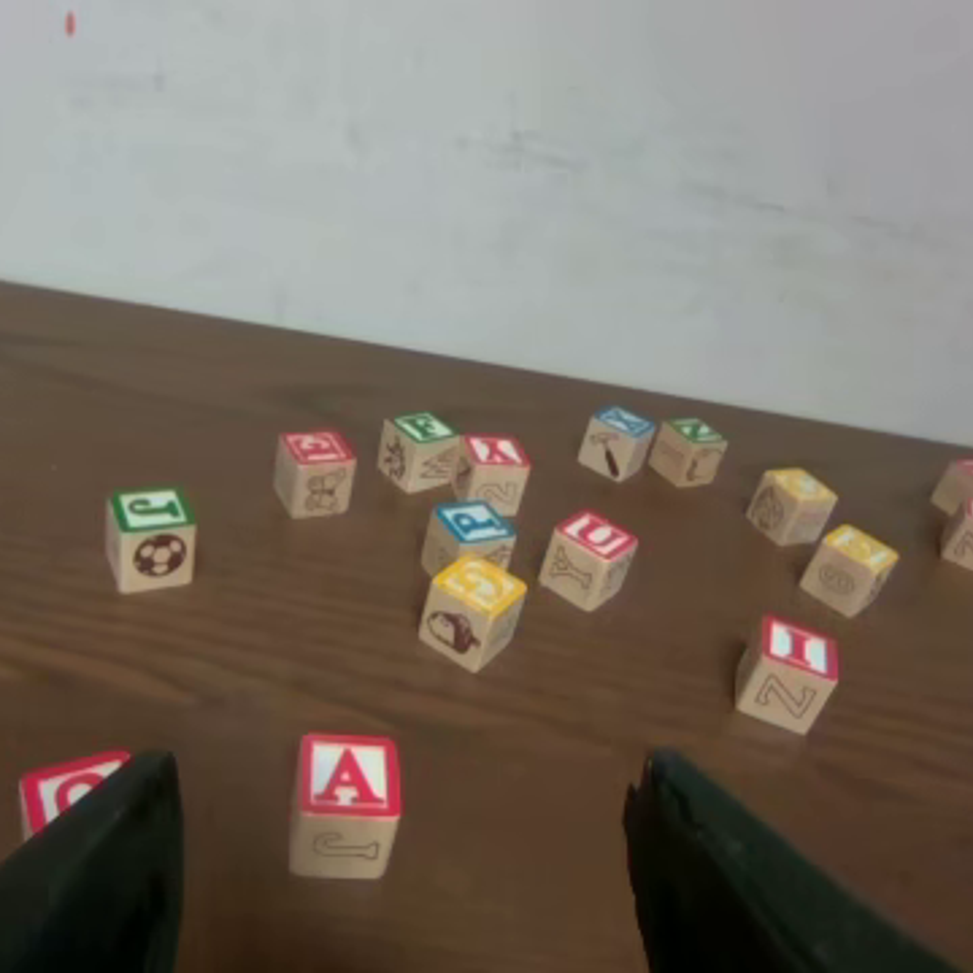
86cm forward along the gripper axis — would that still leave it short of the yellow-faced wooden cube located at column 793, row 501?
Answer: No.
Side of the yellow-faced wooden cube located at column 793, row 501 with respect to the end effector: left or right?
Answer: Right.
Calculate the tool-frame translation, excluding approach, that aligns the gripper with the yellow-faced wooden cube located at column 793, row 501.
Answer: Right 21.0cm, down 14.1cm.
